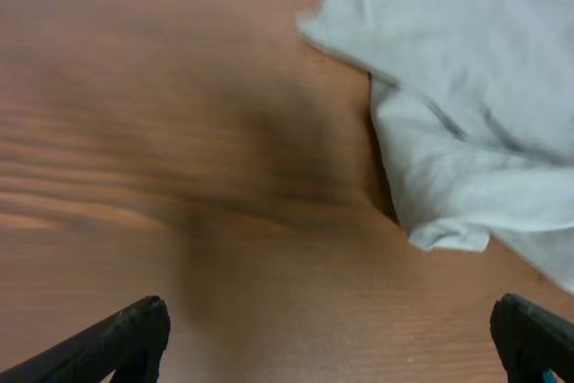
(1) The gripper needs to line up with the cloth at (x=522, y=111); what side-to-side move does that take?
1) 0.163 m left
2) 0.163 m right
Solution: 2
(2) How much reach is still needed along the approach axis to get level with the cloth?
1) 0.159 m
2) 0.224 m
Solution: 2
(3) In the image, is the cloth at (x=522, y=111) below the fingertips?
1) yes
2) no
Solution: 2
